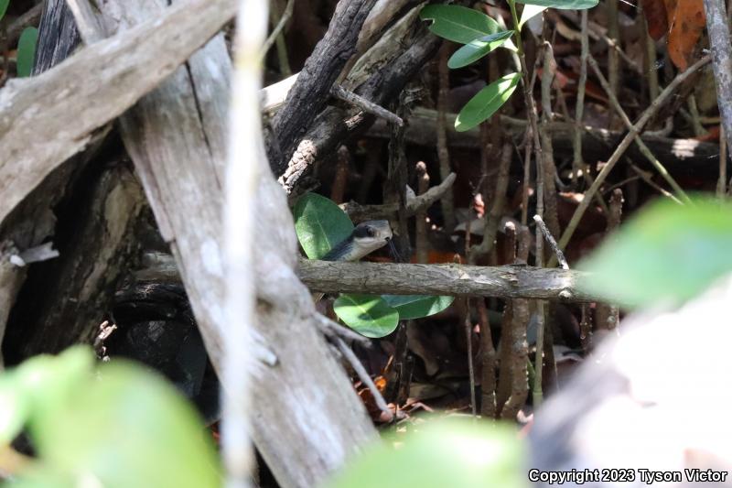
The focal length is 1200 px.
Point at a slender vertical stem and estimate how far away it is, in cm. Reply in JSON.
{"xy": [443, 137], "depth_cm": 106.7}
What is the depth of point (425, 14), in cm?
85.1
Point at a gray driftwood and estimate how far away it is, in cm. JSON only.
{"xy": [444, 279], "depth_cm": 80.2}
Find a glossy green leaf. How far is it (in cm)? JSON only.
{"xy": [458, 23], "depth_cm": 83.9}
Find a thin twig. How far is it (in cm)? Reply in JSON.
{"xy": [625, 146], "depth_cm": 97.1}
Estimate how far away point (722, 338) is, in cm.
51.1
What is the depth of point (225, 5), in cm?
58.3
